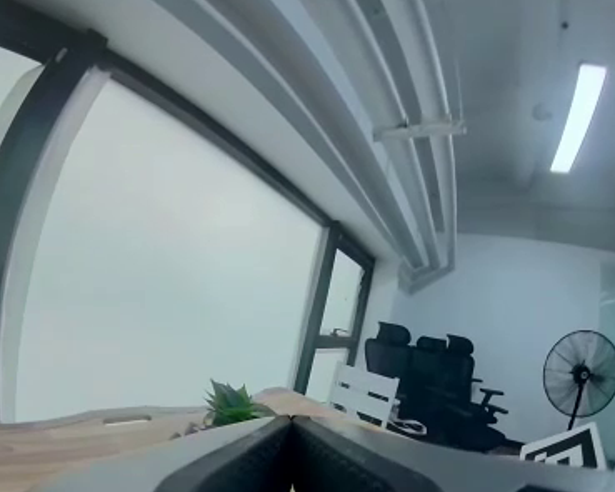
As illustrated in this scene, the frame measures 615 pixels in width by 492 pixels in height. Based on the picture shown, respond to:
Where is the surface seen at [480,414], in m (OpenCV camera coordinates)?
(1.564, 1.378, 1.665)

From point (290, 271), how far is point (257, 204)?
0.48m

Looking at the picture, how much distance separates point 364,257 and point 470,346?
4.119ft

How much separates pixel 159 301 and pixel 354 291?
180.0 centimetres

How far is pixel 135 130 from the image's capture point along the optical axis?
79.7 cm

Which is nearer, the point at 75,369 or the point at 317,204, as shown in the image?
the point at 75,369

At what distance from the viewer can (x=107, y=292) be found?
2.332ft

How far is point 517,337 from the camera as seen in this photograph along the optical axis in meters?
2.38

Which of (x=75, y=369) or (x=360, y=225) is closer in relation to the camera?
(x=75, y=369)

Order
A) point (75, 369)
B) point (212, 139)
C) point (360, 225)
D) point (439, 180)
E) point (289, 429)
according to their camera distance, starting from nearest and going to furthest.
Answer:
point (289, 429), point (75, 369), point (212, 139), point (439, 180), point (360, 225)

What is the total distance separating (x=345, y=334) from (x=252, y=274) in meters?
1.30

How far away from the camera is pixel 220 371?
111.1 cm

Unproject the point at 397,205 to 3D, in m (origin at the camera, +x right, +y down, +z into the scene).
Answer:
(0.672, -0.310, 1.883)

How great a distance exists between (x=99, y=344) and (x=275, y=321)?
975mm

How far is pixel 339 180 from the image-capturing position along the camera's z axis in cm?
132.9

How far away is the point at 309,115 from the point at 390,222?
4.243 feet

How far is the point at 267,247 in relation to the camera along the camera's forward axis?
139.4 cm

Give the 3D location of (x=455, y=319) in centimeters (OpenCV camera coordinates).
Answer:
(183.2, 83.0, 278.1)

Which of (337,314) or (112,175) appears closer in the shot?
(112,175)

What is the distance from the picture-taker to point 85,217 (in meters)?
0.66

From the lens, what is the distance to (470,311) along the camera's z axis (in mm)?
2738

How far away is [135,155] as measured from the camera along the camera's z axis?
803 millimetres

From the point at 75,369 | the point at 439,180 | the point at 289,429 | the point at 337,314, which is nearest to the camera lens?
the point at 289,429
